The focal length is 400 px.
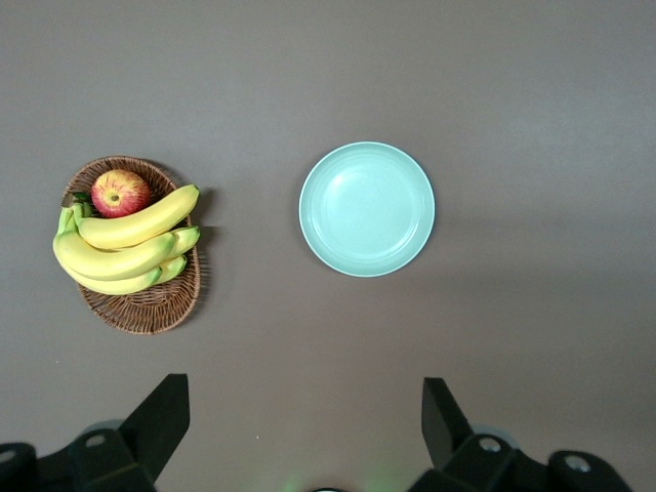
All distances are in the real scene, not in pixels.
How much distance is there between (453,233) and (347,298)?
193mm

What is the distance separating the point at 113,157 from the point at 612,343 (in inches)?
32.37

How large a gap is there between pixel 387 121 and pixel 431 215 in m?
0.152

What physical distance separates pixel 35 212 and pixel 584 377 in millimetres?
931

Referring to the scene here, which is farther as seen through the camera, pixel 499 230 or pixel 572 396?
pixel 572 396

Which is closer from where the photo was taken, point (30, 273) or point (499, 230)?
point (499, 230)

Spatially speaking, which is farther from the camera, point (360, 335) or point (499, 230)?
point (360, 335)

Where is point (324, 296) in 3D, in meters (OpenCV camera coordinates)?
(-0.011, 0.074, 0.638)

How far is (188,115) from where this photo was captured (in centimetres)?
59.4

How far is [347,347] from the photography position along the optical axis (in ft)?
2.143

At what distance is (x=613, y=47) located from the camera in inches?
21.52

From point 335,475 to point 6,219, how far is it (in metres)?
0.702

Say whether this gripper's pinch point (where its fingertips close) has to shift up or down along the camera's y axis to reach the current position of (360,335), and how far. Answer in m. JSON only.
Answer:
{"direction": "down", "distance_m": 0.077}

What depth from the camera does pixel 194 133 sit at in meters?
0.599

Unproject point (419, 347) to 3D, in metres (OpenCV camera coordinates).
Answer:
(0.144, 0.159, 0.646)

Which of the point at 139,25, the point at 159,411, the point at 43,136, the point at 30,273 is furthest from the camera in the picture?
the point at 30,273

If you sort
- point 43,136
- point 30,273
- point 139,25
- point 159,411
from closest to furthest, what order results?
1. point 159,411
2. point 139,25
3. point 43,136
4. point 30,273

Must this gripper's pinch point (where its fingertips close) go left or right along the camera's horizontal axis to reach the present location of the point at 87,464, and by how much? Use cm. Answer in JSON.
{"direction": "left", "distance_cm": 4.8}

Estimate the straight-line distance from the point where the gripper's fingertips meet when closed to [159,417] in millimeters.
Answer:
60

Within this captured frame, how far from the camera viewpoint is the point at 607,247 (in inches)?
23.60

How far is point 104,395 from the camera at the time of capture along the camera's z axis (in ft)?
2.281

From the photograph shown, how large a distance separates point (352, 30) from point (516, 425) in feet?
2.224

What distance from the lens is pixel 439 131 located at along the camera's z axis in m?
0.580

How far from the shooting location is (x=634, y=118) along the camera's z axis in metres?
0.562

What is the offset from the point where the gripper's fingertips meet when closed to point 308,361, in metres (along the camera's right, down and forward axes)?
(-0.028, 0.122, 0.498)

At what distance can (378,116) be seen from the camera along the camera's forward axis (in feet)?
1.905

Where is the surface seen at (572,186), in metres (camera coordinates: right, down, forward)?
(0.358, -0.096, 0.584)
